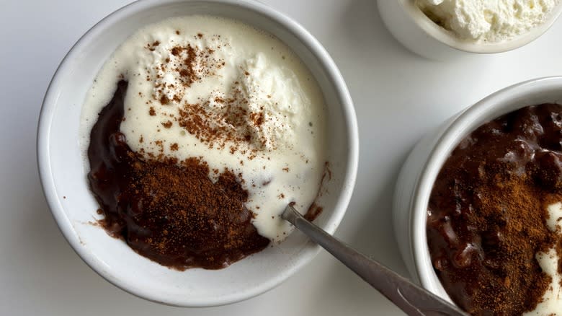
the depth at the brown dessert at x=167, y=202 (centimeters)? Digits only. 26.8
What's your best estimate of how long the whipped cream at x=221, y=109 is (centimeters)? Digits only. 8.3
What's the spatial distance between the brown dessert at x=167, y=202 and the whipped cream at x=221, y=109 (centimeters)? Digits only. 3.7
